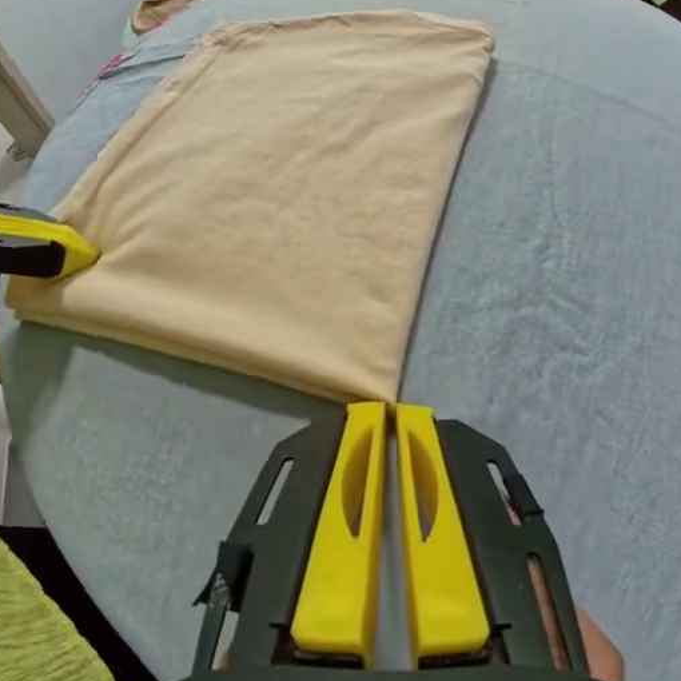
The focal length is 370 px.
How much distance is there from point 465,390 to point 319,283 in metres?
0.113

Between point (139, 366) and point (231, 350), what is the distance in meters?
0.087

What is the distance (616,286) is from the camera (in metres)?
0.237

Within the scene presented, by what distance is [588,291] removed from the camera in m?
0.237

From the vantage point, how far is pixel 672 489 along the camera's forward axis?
17.3cm

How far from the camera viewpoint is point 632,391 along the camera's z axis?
0.204 meters

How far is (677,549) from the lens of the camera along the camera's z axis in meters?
0.155

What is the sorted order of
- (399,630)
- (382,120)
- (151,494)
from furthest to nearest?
(382,120), (151,494), (399,630)

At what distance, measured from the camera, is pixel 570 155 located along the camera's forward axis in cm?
29.7

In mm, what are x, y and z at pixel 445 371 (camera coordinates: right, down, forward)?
(64, 18, 224)

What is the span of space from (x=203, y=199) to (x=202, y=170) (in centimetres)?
3.6

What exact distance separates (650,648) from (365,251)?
336mm

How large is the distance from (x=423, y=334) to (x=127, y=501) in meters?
0.227

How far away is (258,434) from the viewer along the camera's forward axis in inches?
8.76

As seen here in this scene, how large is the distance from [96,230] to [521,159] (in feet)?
1.191

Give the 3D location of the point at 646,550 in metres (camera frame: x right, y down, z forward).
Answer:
(0.198, 0.127, 0.160)

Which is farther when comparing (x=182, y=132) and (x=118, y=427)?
(x=182, y=132)

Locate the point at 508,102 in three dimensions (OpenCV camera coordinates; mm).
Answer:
(160, -260, 333)

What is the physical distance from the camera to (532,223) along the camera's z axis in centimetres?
26.5

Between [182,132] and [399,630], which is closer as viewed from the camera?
[399,630]

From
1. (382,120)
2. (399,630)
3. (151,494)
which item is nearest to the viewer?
(399,630)

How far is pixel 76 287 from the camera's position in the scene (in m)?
0.258
